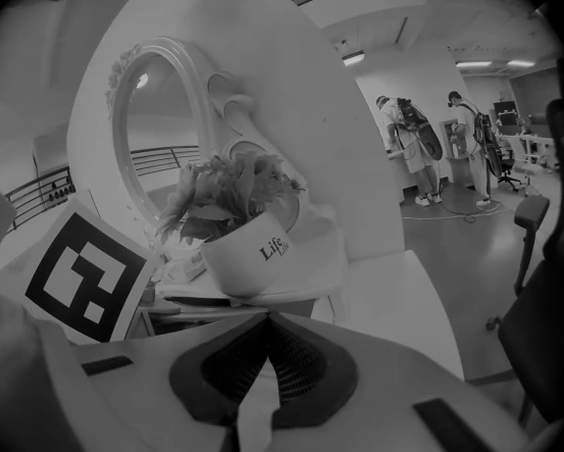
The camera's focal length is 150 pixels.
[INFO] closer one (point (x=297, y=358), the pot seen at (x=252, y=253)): Point (x=297, y=358).
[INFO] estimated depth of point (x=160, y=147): 326.4 cm.
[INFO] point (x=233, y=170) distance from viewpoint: 17.4 cm.
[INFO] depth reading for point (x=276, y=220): 21.7 cm.
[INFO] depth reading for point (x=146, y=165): 307.7 cm.
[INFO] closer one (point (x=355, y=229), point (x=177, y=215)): Point (x=177, y=215).
